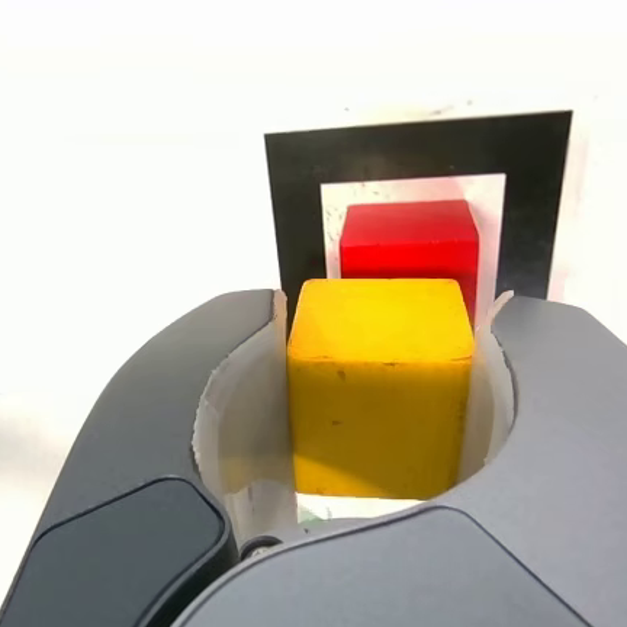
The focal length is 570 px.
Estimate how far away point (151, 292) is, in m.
0.23
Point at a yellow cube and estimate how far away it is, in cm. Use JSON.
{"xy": [391, 398], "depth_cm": 11.8}
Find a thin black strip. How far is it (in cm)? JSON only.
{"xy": [523, 145], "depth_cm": 18.1}
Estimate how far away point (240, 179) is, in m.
0.20
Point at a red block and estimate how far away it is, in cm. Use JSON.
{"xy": [425, 238], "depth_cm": 16.4}
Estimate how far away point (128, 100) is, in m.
0.20
